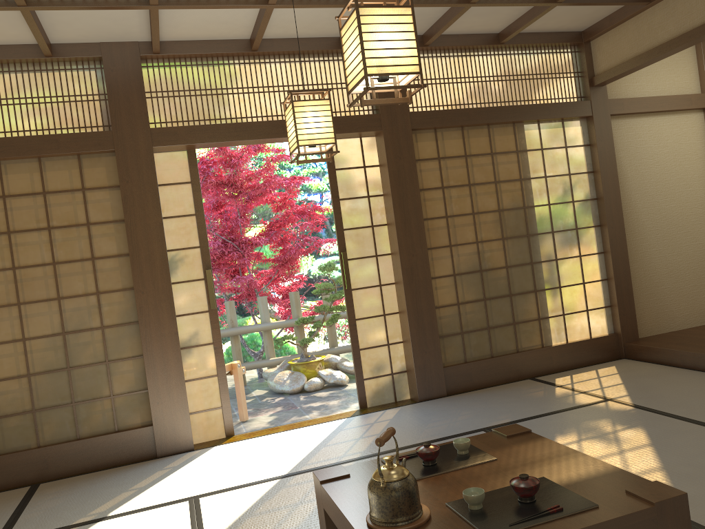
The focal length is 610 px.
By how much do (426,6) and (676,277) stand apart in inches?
142

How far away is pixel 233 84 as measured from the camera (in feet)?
15.4

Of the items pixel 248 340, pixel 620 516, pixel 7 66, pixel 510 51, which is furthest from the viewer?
pixel 248 340

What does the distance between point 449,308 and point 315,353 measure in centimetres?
272

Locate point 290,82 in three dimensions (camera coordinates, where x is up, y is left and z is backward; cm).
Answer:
(144, 49, -483)

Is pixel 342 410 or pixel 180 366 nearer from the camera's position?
pixel 180 366

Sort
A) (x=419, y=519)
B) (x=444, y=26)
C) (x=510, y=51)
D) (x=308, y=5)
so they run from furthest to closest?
(x=510, y=51) → (x=444, y=26) → (x=308, y=5) → (x=419, y=519)

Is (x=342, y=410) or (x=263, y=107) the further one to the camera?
(x=342, y=410)

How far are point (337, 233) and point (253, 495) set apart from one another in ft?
7.47

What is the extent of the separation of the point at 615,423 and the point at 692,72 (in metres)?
3.99

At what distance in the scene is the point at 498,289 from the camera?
5318mm

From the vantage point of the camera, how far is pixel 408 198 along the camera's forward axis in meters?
4.99

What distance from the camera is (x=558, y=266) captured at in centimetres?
550

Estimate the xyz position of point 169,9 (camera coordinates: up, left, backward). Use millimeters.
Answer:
(1571, 1126, -3759)

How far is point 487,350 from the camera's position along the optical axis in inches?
207

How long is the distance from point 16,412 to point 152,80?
254 centimetres

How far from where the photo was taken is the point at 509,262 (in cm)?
535

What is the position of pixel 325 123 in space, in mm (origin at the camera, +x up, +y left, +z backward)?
(763, 144, -3308)

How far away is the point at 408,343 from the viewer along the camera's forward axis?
198 inches

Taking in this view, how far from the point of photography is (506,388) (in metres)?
5.02

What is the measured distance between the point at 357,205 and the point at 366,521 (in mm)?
3321

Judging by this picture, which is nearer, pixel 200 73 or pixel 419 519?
pixel 419 519

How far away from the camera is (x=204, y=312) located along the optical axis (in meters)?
4.69
